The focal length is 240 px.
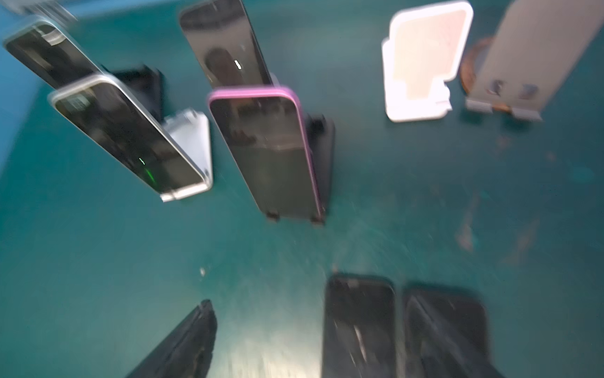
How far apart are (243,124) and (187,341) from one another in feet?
0.462

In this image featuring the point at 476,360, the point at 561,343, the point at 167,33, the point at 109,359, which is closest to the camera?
the point at 476,360

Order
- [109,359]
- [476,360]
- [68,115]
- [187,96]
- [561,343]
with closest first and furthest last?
[476,360] < [561,343] < [68,115] < [109,359] < [187,96]

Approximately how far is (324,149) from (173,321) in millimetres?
271

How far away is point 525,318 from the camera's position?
0.211 metres

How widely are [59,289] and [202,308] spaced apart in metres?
0.430

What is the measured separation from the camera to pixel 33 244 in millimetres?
398

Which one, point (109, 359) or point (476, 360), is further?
point (109, 359)

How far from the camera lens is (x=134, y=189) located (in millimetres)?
369

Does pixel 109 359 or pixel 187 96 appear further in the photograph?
pixel 187 96

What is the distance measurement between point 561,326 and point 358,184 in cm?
20.7

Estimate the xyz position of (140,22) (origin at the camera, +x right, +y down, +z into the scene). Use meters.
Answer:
(-0.328, -0.316, 0.467)

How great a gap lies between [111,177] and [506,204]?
21.12 inches

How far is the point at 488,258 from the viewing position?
0.227 metres

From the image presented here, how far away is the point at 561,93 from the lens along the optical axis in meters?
0.240

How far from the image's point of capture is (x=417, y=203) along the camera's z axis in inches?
10.03

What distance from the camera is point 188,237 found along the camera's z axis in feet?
1.060

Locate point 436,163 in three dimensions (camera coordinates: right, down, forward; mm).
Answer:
(150, -27, 258)

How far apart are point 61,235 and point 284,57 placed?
1.442ft

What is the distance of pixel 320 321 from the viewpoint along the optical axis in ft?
0.839

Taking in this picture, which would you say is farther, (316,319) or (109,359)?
(109,359)

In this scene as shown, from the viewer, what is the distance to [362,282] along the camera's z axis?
0.823ft

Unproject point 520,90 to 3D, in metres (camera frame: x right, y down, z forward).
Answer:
(0.222, -0.093, 0.229)
